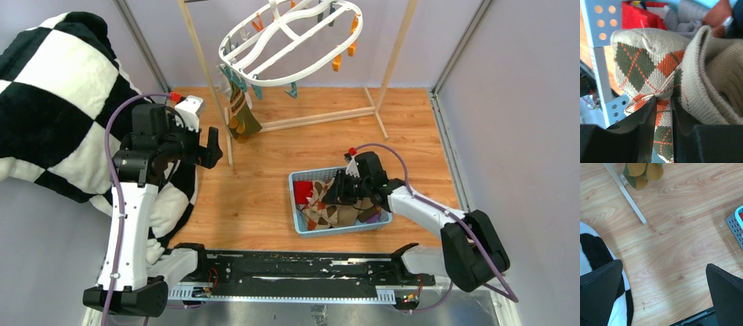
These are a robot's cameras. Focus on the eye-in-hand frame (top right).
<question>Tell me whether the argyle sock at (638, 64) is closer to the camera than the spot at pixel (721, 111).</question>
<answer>no</answer>
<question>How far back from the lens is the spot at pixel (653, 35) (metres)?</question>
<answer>0.109 m</answer>
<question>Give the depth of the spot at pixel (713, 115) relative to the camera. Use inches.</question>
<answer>2.9 in</answer>
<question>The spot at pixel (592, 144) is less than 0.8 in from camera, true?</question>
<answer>no</answer>
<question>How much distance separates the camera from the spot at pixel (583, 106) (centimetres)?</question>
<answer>71.5 cm</answer>
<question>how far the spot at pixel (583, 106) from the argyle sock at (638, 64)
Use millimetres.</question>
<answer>707 mm</answer>
